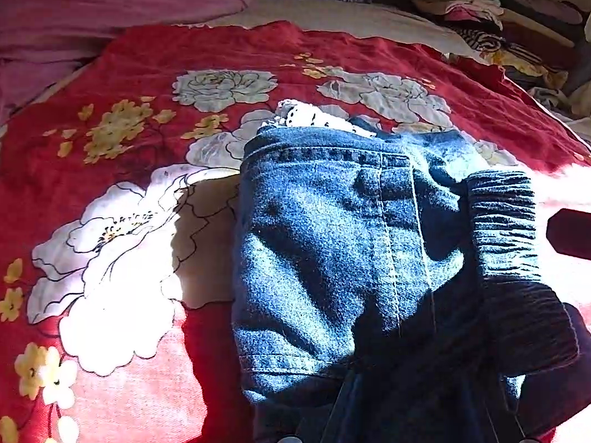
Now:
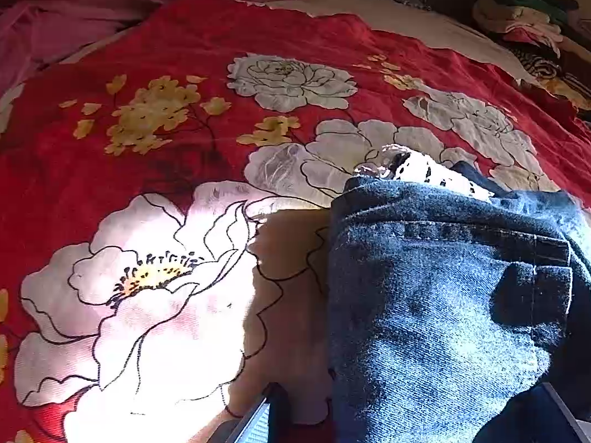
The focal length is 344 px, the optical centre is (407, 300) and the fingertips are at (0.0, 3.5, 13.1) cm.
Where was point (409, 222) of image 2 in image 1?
[283, 149]
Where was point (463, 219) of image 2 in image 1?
[323, 143]
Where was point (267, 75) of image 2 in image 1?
[204, 86]
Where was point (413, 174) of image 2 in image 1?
[300, 121]
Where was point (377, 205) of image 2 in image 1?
[266, 145]
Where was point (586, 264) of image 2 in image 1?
[432, 165]
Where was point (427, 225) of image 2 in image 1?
[295, 150]
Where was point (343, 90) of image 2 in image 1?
[265, 87]
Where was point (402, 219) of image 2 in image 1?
[279, 149]
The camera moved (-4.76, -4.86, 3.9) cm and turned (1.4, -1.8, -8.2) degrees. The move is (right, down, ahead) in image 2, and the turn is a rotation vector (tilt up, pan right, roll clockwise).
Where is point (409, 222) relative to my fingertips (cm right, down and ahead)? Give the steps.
Match in image 1: (283, 149)
Lens distortion: too large to triangulate
Depth by eye ≈ 11.3 cm
Right of the camera = (x - centre x) * depth / focal length = (409 - 407) * 11.3 / 344 = 0.1 cm
Down from the camera = (y - centre y) * depth / focal length = (222 - 300) * 11.3 / 344 = -2.6 cm
Offset = (right, down, depth) - fingertips = (0.1, -2.6, 11.3) - (0.0, 3.5, 13.1) = (0.1, -6.1, -1.8) cm
Between the fingers? no
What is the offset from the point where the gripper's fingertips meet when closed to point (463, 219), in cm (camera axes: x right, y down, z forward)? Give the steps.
Match in image 1: (323, 143)
Lens distortion: too large to triangulate
Depth by eye ≈ 11.4 cm
Right of the camera = (x - centre x) * depth / focal length = (463 - 407) * 11.4 / 344 = 1.9 cm
Down from the camera = (y - centre y) * depth / focal length = (219 - 300) * 11.4 / 344 = -2.7 cm
Offset = (right, down, depth) - fingertips = (1.9, -2.7, 11.4) - (0.0, 3.5, 13.1) = (1.9, -6.2, -1.7) cm
Between the fingers? no
